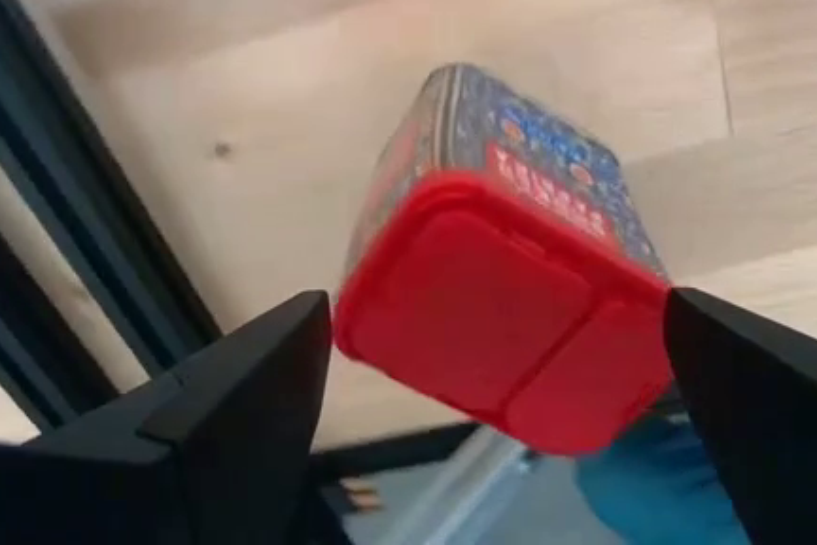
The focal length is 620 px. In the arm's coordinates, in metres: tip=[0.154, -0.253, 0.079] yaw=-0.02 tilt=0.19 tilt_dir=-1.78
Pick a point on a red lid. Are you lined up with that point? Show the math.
Red lid: at (496, 318)
Spot straight below the gripper: (490, 297)
Offset right in the picture ≈ 0.001 m
Offset up in the picture ≈ -0.005 m
Picture right, in the arm's axes = (cos(yaw), sin(yaw)) = (cos(-0.02), sin(-0.02)) = (1.000, -0.020)
Picture up, in the arm's axes = (-sin(yaw), cos(yaw)) = (0.020, 1.000)
Move = offset right × picture right + offset up × picture up = 0.001 × (1.000, -0.020) + (-0.005) × (0.020, 1.000) = (0.001, -0.005) m
Target = tip + move = (0.154, -0.253) + (0.001, -0.005) = (0.155, -0.258) m
Distance to move = √(0.001² + (-0.005)²) = 0.005 m
Lined up (within 0.02 m)? 0.005 < 0.02, so yes
